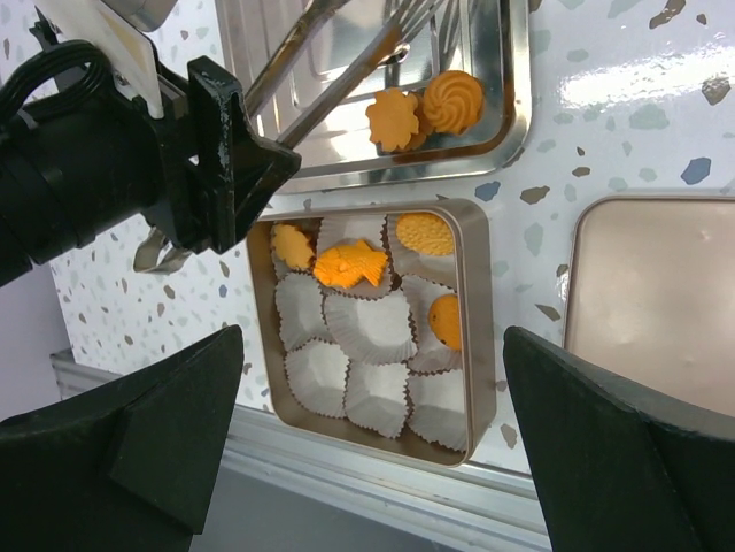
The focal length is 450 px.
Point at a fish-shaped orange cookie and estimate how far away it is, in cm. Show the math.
Location: (342, 265)
Edge pixels: (349, 246), (351, 287)
Apparent span = √((351 - 349)² + (287 - 246)²) = 41 px
Actual span ≈ 3.3 cm
Depth = focal length · actual span / apparent span = 450 · 3.3 / 41 = 36.2 cm
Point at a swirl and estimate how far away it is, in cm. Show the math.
Location: (453, 98)
Edge pixels: (453, 70), (453, 132)
Apparent span = 132 - 70 = 62 px
Actual span ≈ 4.0 cm
Depth = focal length · actual span / apparent span = 450 · 4.0 / 62 = 29.0 cm
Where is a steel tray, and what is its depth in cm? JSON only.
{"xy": [478, 37], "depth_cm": 29.4}
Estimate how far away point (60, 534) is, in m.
0.066
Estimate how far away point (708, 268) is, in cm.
25.8
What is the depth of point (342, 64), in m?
0.349
